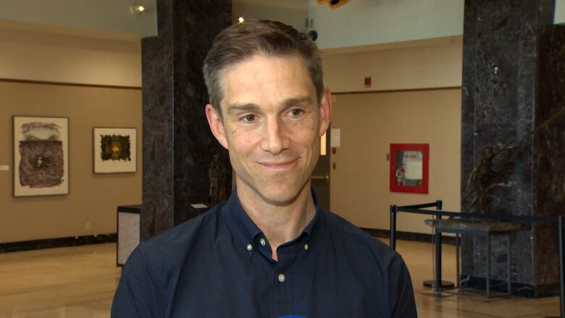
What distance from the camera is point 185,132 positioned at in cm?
1173

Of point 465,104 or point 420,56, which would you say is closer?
point 465,104

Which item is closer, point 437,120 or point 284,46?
point 284,46

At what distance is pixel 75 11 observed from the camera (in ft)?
37.3

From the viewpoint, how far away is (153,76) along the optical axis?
39.1ft

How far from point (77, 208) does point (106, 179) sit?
0.83m

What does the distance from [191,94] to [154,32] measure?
1.04m

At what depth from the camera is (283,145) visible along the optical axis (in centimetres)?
182

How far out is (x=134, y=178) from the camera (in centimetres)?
1711

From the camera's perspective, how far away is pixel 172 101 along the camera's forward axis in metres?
11.6

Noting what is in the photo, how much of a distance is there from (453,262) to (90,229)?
6939mm

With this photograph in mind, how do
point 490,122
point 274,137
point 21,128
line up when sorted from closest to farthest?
point 274,137, point 490,122, point 21,128

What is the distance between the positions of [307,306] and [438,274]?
9.61 metres

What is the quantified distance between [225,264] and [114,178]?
15157 millimetres

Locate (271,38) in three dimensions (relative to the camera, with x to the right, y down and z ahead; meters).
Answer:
(-0.02, -0.26, 1.85)

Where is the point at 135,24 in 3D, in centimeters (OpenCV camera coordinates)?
(-205, -186, 1186)

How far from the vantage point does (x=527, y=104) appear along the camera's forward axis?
10.6m

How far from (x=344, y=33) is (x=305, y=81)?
12.3 metres

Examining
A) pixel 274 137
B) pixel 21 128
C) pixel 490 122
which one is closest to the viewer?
pixel 274 137

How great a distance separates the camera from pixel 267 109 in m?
1.83

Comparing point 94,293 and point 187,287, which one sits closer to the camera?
point 187,287

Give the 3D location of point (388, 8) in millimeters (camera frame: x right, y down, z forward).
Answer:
(1647, -2338, 13266)

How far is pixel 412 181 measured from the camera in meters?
16.9
